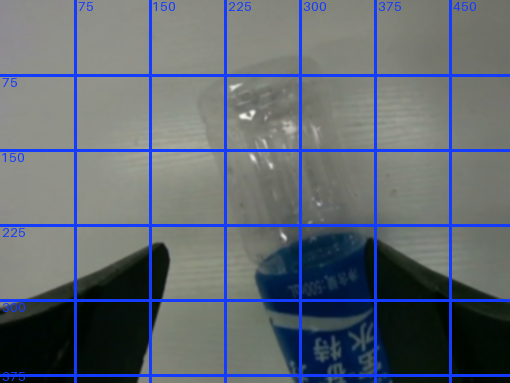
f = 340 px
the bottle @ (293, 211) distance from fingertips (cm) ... 6.5
